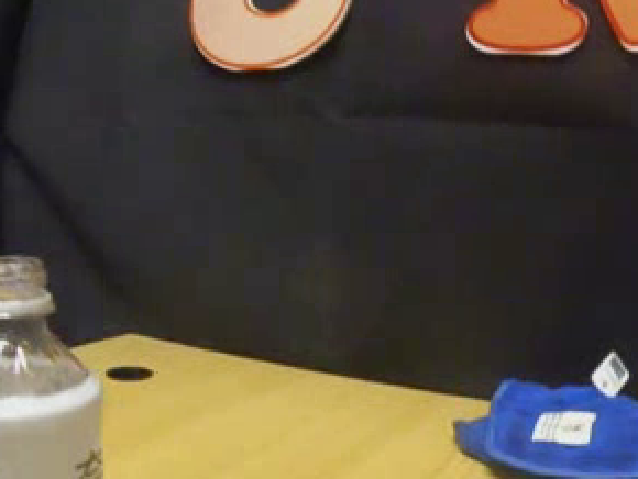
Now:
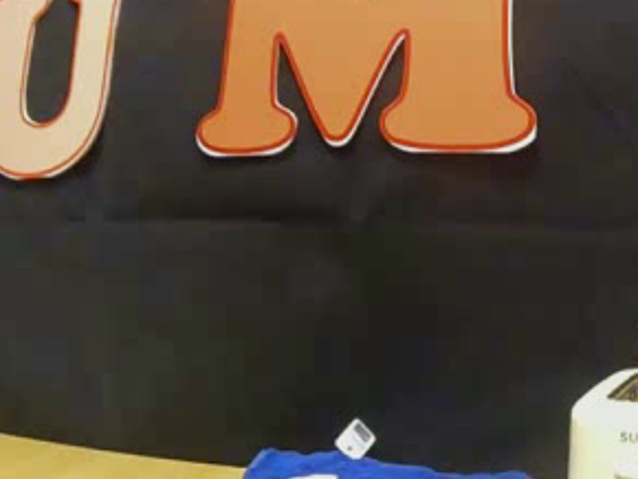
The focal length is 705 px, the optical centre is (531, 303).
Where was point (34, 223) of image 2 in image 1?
[254, 118]
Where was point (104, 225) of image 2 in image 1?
[342, 122]
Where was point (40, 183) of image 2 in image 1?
[266, 75]
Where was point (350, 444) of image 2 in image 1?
[606, 380]
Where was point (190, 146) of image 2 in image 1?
[456, 41]
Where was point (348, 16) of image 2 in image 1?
out of view
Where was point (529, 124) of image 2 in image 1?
out of view
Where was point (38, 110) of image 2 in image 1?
out of view
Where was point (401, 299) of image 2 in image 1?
out of view
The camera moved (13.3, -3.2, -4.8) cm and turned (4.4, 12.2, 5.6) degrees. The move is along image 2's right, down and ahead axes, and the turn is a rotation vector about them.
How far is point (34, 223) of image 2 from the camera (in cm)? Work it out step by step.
Match in image 1: (254, 118)
Lens distortion: too large to triangulate
Depth ≈ 72.6 cm
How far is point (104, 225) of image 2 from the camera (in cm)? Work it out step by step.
Match in image 1: (342, 122)
Lens distortion: too large to triangulate
Depth ≈ 71.5 cm
